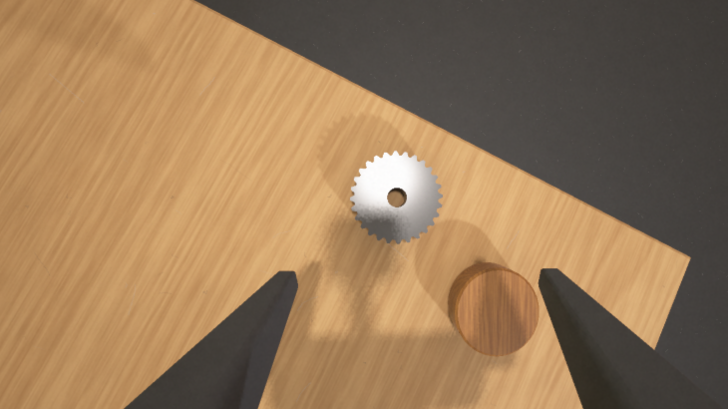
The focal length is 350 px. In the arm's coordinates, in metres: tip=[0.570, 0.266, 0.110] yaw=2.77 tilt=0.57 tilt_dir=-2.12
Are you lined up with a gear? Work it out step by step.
Gear: pixel (414, 190)
Spot straight below the gripper: (401, 249)
Error right in the image: about 0.006 m
Error up in the image: about 0.037 m
Image right, in the arm's axes = (cos(yaw), sin(yaw)) = (cos(2.77), sin(2.77)) = (-0.932, 0.363)
Image up, in the arm's axes = (-sin(yaw), cos(yaw)) = (-0.363, -0.932)
Move = error right * image right + error up * image up = 0.006 * (-0.932, 0.363) + 0.037 * (-0.363, -0.932) = (-0.019, -0.032) m
Target = tip + move = (0.570, 0.266) + (-0.019, -0.032) = (0.551, 0.234) m
Length of the move = sqrt((-0.019)^2 + (-0.032)^2) = 0.037 m
Lined up (within 0.02 m)? 0.037 >= 0.02, so no
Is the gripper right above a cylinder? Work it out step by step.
Cylinder: pixel (493, 308)
Spot straight below the gripper: (401, 249)
Error right in the image: about 0.050 m
Error up in the image: about -0.032 m
Image right, in the arm's axes = (cos(yaw), sin(yaw)) = (cos(2.77), sin(2.77)) = (-0.932, 0.363)
Image up, in the arm's axes = (-sin(yaw), cos(yaw)) = (-0.363, -0.932)
Move = error right * image right + error up * image up = 0.050 * (-0.932, 0.363) + (-0.032) * (-0.363, -0.932) = (-0.035, 0.048) m
Target = tip + move = (0.570, 0.266) + (-0.035, 0.048) = (0.535, 0.314) m
Length of the move = sqrt((-0.035)^2 + 0.048^2) = 0.059 m
Lined up (within 0.02 m)? 0.059 >= 0.02, so no
